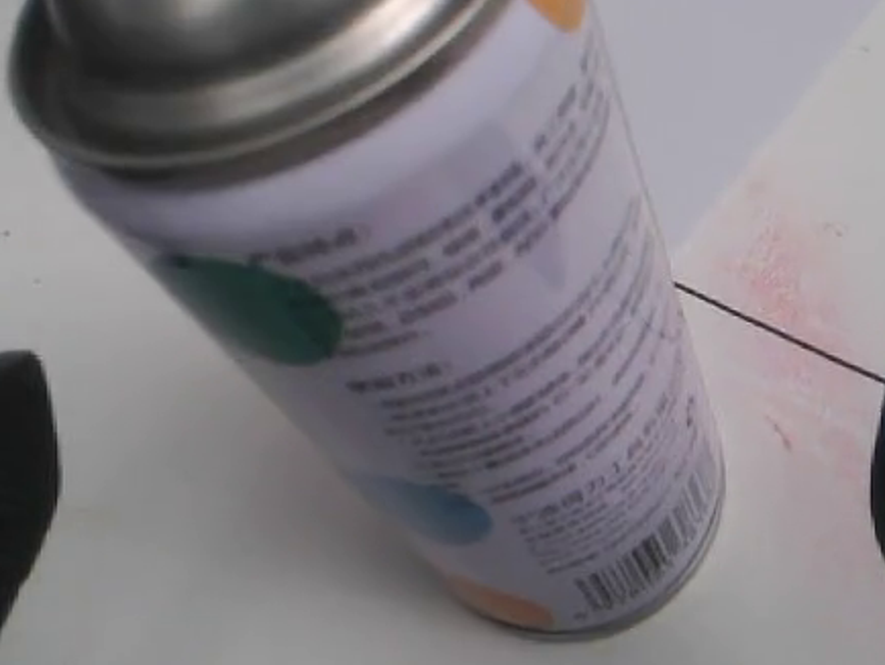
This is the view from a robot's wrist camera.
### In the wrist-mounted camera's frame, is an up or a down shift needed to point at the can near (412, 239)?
up

